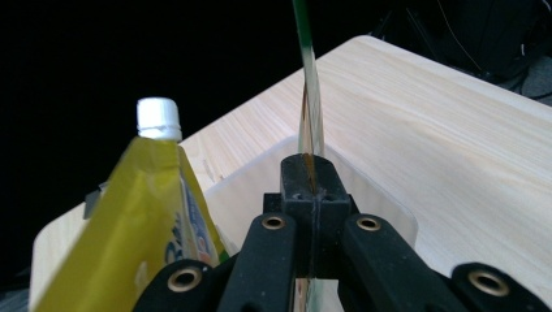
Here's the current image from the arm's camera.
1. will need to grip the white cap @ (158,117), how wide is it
2.0 centimeters.
